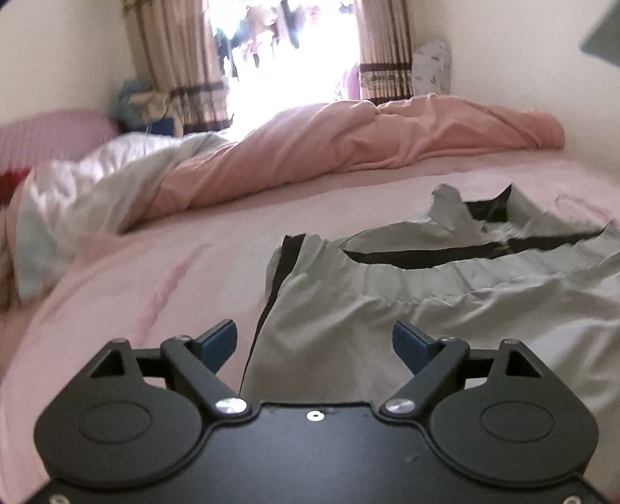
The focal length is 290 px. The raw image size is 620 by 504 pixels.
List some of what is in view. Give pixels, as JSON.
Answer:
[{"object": "pants", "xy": [446, 310]}]

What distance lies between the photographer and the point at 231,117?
6.400 feet

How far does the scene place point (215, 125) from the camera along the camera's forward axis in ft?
6.132

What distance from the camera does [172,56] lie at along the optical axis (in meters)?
1.556

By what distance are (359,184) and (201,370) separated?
1.910 feet

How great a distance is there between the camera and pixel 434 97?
82.3 cm

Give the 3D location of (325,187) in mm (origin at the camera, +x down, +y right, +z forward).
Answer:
(-155, 18, 617)

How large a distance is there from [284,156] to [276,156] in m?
0.017

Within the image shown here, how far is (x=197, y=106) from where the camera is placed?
5.767 ft

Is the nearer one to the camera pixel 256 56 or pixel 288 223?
pixel 288 223

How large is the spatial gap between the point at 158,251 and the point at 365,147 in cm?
52.9

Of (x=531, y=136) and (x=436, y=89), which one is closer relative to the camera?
(x=531, y=136)

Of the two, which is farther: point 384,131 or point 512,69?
point 512,69

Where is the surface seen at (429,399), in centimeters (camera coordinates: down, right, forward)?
(3.5, 2.8, 6.3)

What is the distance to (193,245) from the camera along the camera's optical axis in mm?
470

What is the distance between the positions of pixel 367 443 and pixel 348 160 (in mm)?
690

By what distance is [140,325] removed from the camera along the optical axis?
0.305 metres

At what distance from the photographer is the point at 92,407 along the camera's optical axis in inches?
1.87
